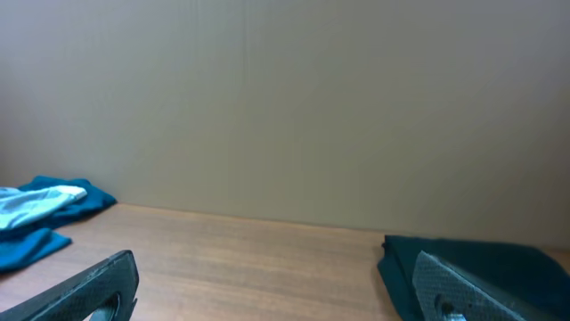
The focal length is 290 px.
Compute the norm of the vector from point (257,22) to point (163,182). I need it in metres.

~0.44 m

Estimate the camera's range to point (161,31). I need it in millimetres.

~580 mm

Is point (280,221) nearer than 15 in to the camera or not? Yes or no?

No

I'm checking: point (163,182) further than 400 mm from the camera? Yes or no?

Yes

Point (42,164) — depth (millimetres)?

~787 mm

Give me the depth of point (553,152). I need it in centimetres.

~50 cm

